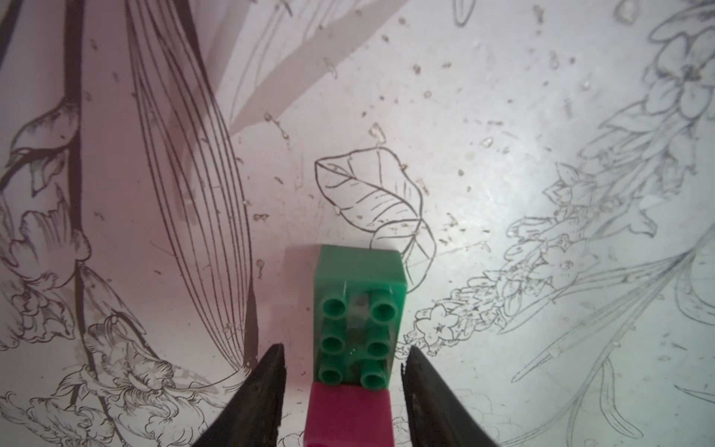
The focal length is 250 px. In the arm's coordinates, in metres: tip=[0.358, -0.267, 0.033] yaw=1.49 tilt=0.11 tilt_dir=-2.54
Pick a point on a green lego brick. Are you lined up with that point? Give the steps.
Green lego brick: pixel (360, 310)
Where the gripper would land: (349, 317)
Error right in the image ≈ 0.005 m
Error up in the image ≈ 0.022 m
Image right, in the arm's axes = (cos(yaw), sin(yaw)) = (cos(1.49), sin(1.49)) = (0.081, 0.997)
Image up, in the arm's axes = (-sin(yaw), cos(yaw)) = (-0.997, 0.081)
Move = error right × image right + error up × image up = 0.005 × (0.081, 0.997) + 0.022 × (-0.997, 0.081) = (-0.022, 0.007) m
Goal = tip + move = (0.358, -0.267) + (-0.022, 0.007) = (0.336, -0.260) m
Distance to move = √((-0.022)² + 0.007²) = 0.023 m
Lined up (within 0.02 m)? 0.023 ≥ 0.02, so no
